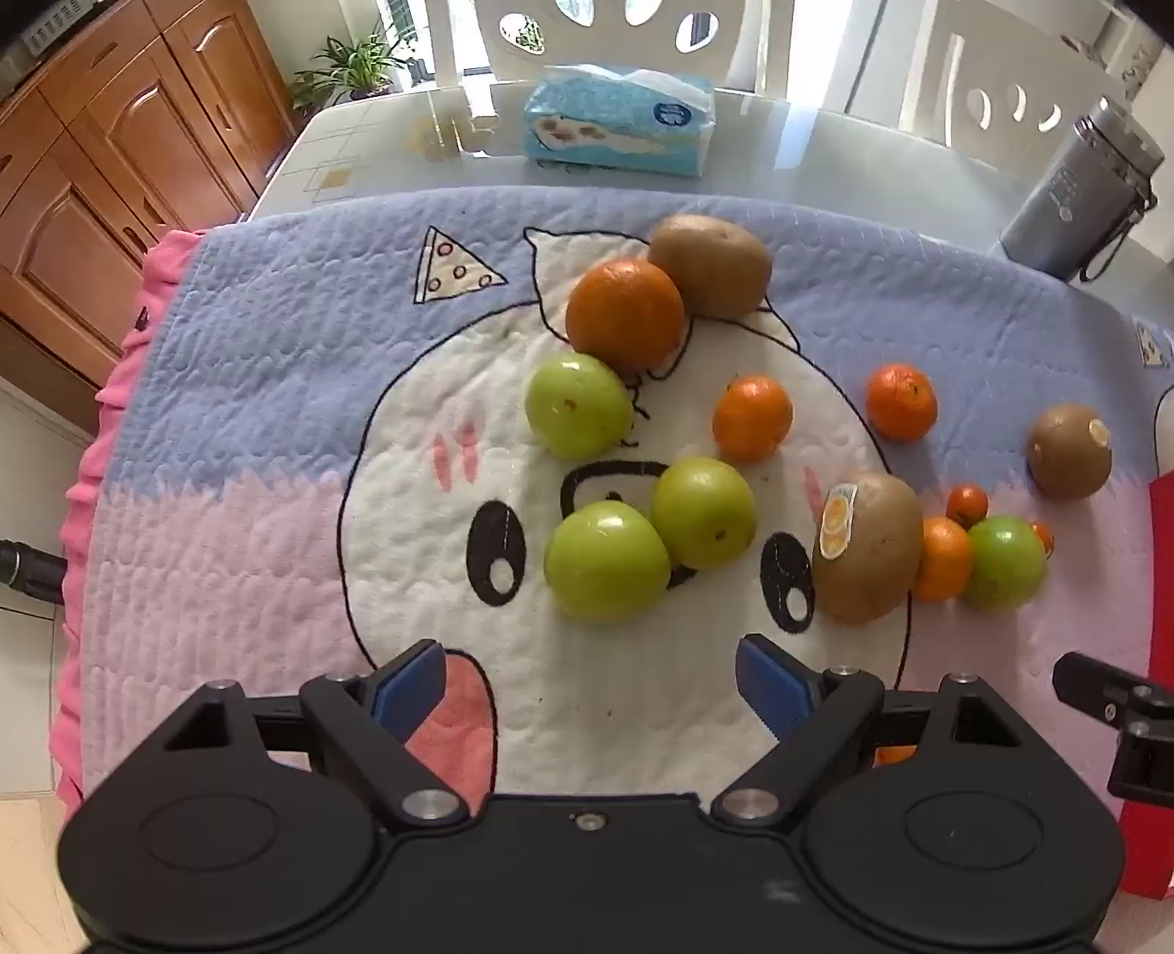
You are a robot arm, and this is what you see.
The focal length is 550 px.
(1) The green apple near (703, 511) width?
Solution: 4.2 centimeters
(2) What's nearer the camera in this picture, the blue tissue pack or the green apple near (703, 511)?
Solution: the green apple
(3) What depth would a depth sensor at the camera report for the brown kiwi near (862, 581)?
Solution: 20.7 centimeters
(4) In the actual world, the cartoon quilt near (328, 485) is how far from the blue tissue pack near (646, 120)?
Solution: 31.3 centimeters
(5) What's the camera's distance to the cartoon quilt?
Solution: 25.5 centimeters
